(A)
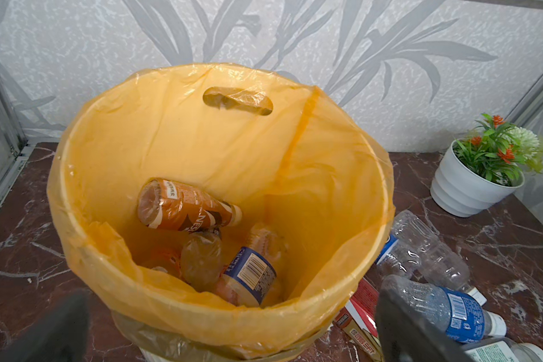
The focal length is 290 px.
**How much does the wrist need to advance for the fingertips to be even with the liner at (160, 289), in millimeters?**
45 millimeters

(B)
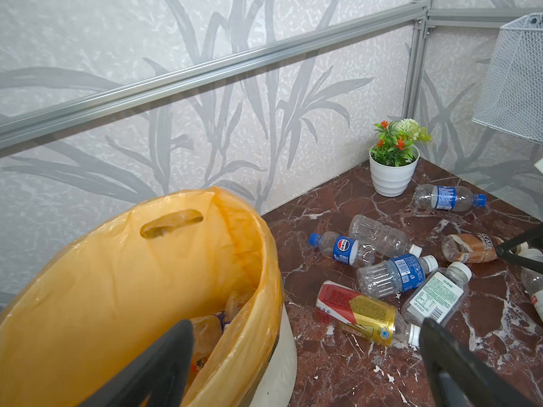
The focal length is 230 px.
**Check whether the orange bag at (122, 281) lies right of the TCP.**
No

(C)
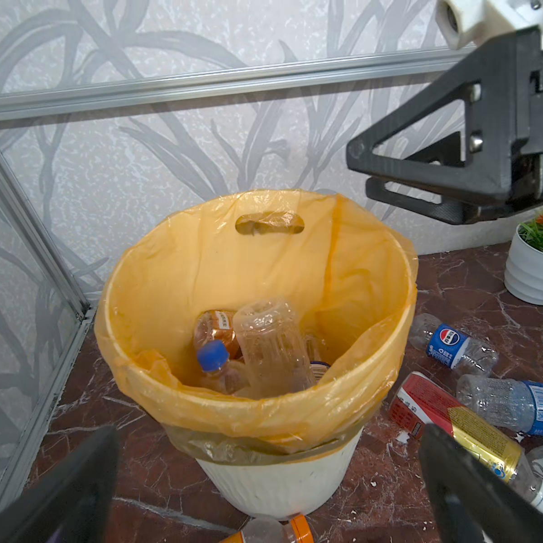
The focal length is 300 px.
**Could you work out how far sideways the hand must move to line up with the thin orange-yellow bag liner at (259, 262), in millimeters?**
8 millimeters left

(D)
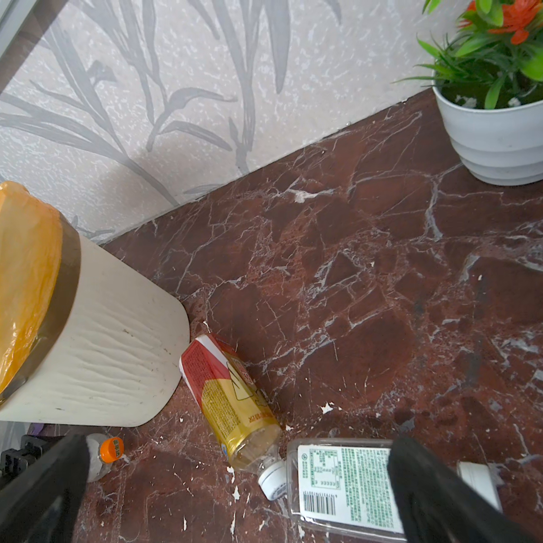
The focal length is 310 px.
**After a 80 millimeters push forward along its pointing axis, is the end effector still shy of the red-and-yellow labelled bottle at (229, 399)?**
Yes

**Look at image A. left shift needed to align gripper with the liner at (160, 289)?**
Yes

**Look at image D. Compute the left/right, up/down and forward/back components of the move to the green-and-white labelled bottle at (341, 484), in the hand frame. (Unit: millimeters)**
95 millimeters right / 181 millimeters down / 94 millimeters forward

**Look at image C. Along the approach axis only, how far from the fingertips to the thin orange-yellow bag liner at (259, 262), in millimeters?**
318 millimeters

